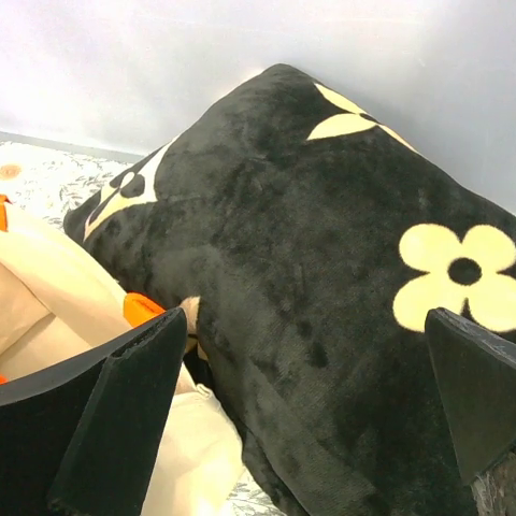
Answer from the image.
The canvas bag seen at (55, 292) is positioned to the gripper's left.
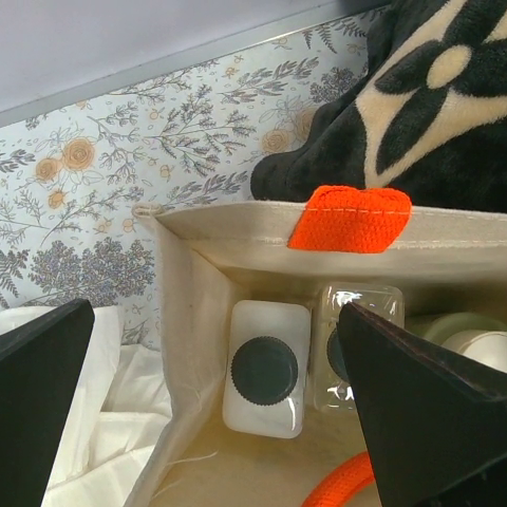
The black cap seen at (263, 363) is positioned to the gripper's right.
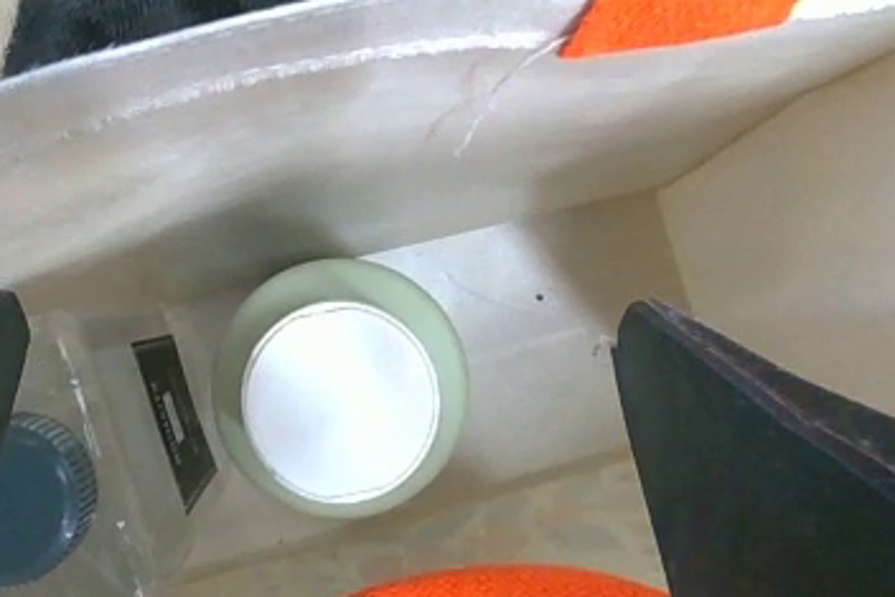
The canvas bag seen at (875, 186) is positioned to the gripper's right.
